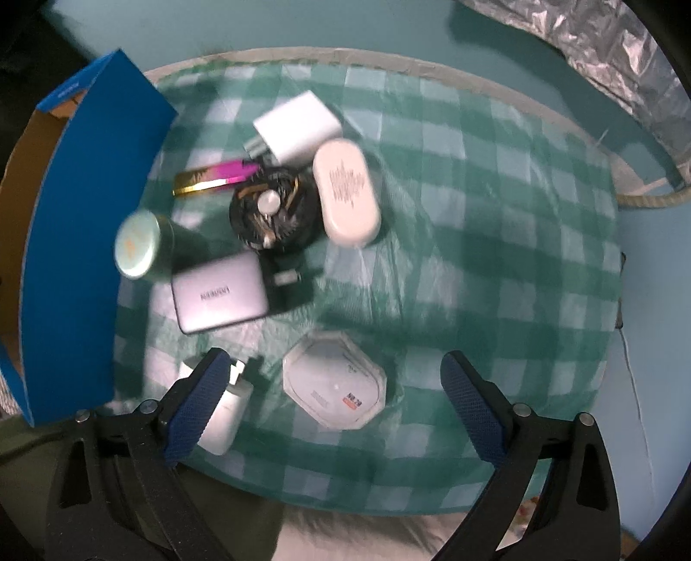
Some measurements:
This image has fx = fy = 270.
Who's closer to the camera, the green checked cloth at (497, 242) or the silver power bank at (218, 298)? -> The silver power bank is closer.
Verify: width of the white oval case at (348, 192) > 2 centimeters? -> Yes
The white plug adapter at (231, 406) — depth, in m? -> Somewhere near 0.145 meters.
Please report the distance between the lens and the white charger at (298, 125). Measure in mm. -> The white charger at (298, 125) sits about 159 millimeters away.
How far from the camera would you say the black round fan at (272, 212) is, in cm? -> Estimated at 15.3 centimeters.
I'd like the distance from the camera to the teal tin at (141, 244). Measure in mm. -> 121 millimeters, roughly.
